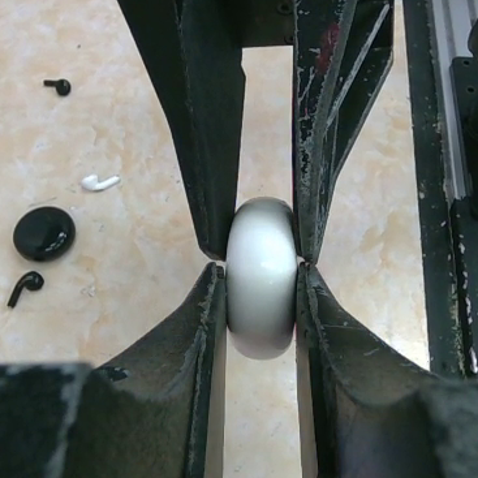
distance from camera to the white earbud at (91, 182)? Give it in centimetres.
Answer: 45.1cm
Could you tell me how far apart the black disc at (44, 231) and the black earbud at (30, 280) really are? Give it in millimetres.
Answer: 41mm
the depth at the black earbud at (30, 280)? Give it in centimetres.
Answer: 39.7cm
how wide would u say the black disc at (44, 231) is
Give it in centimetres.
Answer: 4.9cm
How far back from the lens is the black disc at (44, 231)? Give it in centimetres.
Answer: 41.2cm
